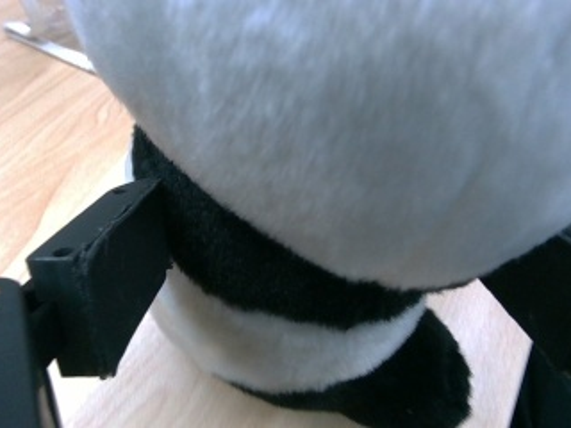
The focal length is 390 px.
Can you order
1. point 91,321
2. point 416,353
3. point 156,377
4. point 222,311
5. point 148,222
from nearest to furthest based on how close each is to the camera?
point 91,321 → point 148,222 → point 222,311 → point 416,353 → point 156,377

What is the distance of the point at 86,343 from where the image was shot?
0.071 meters

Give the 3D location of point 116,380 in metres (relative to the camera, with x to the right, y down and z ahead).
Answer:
(-0.071, 0.070, 0.164)

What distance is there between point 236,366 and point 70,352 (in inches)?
2.39

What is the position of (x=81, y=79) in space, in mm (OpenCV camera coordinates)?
(-147, -97, 280)

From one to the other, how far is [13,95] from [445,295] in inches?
11.98

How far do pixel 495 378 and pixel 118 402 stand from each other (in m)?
0.159

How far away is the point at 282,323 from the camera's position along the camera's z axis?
0.349 ft

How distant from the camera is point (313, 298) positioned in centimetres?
9.9

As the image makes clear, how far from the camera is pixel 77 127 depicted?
25.1 cm

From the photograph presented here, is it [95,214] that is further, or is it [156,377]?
[156,377]

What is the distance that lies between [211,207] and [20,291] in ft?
0.144

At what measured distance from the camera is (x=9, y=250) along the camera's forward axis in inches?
7.83

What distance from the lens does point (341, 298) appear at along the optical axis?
9.8cm

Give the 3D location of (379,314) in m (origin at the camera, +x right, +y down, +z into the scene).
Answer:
(0.025, 0.027, 0.104)

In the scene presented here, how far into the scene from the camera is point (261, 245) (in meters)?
0.097

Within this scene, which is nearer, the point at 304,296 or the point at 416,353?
the point at 304,296

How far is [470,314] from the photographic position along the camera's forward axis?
7.12 inches

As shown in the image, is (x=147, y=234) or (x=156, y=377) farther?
(x=156, y=377)

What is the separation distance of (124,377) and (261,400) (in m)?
0.059

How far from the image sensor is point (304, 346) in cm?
11.0

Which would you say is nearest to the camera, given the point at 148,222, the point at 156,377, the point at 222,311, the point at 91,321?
the point at 91,321

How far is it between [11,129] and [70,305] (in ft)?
0.783
